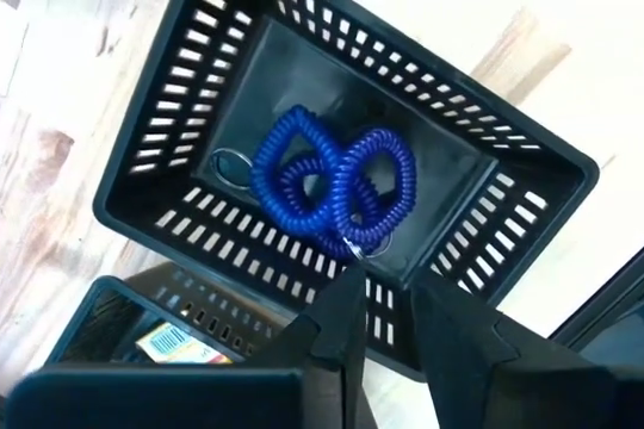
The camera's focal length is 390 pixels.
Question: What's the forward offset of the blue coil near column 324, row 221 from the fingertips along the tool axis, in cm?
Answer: Still 6.8 centimeters.

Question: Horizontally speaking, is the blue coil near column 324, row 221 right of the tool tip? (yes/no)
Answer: No

